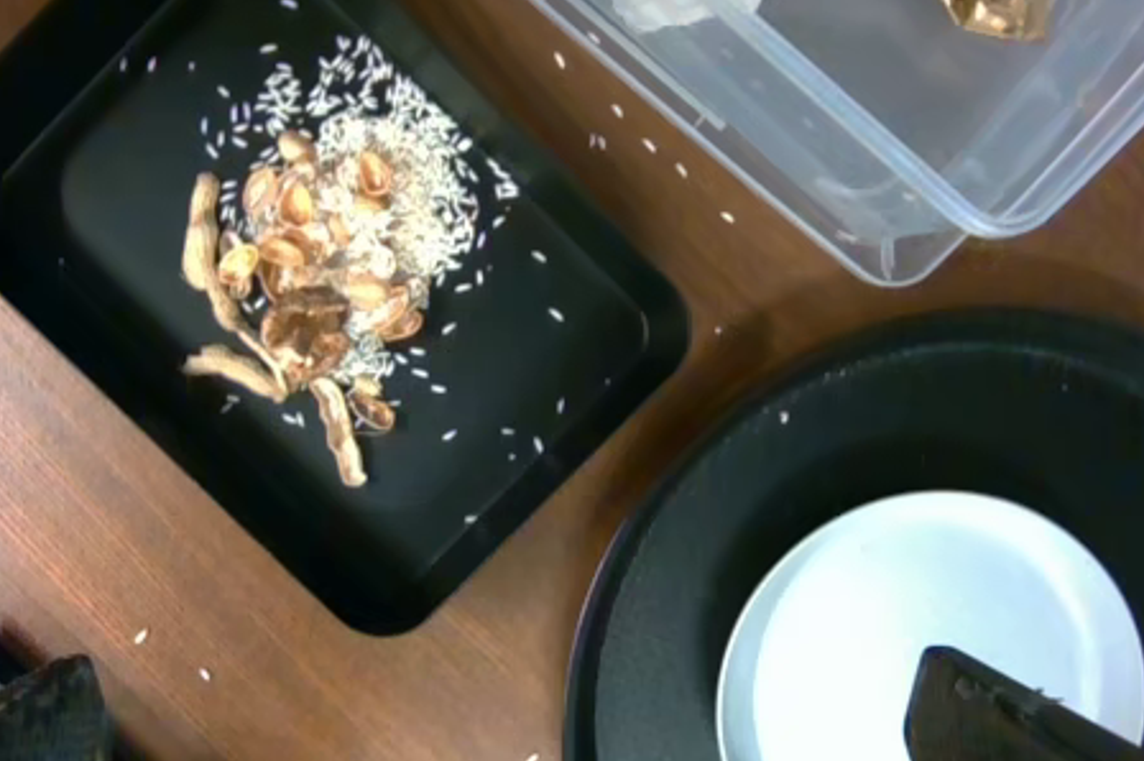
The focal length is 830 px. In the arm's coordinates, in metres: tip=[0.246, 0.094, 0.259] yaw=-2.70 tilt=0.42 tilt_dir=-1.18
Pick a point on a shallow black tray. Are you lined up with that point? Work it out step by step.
Shallow black tray: pixel (62, 157)
Where the gripper would land: (499, 460)
Offset right in the picture ~ -0.190 m
Offset up in the picture ~ 0.130 m
Picture right, in the arm's axes = (cos(yaw), sin(yaw)) = (cos(-2.70), sin(-2.70)) = (-0.904, -0.427)
Picture up, in the arm's axes = (-sin(yaw), cos(yaw)) = (0.427, -0.904)
Move = offset right * picture right + offset up * picture up = -0.190 * (-0.904, -0.427) + 0.130 * (0.427, -0.904) = (0.227, -0.036) m
Goal = tip + move = (0.246, 0.094) + (0.227, -0.036) = (0.473, 0.058) m
Distance to move = sqrt(0.227**2 + (-0.036)**2) = 0.230 m
Lined up (within 0.02 m)? 0.230 >= 0.02, so no
